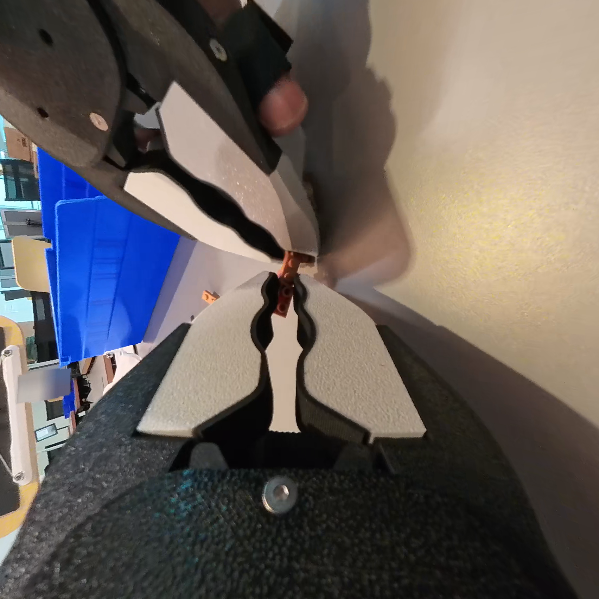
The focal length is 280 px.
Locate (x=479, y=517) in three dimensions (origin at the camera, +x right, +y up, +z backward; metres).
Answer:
(0.031, -0.038, -0.051)

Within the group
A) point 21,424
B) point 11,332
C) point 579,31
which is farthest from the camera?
point 11,332

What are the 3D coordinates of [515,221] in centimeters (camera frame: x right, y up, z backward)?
(6.9, 2.5, -9.6)

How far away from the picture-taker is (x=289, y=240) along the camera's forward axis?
0.134m

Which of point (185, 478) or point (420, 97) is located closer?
point (185, 478)

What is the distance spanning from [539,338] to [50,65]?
17.7cm

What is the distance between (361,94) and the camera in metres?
0.131

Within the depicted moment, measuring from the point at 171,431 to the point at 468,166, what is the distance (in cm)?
12.4

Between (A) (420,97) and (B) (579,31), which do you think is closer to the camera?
(B) (579,31)

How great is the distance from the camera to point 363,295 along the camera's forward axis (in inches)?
5.47

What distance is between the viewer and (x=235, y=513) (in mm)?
46

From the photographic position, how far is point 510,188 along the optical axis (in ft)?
0.316

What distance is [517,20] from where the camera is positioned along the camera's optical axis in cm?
9.2

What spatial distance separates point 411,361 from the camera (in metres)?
0.083

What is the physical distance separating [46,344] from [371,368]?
2783mm

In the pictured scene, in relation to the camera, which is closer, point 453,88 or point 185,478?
point 185,478

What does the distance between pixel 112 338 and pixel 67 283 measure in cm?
14.4

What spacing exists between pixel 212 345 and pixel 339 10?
0.165 m

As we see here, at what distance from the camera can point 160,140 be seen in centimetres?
13.1

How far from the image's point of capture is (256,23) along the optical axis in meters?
0.097

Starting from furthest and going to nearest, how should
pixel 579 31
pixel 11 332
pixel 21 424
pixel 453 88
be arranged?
pixel 11 332, pixel 21 424, pixel 453 88, pixel 579 31

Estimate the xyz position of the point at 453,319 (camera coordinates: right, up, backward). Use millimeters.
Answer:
(58, -8, -111)

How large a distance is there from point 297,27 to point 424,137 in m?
0.106
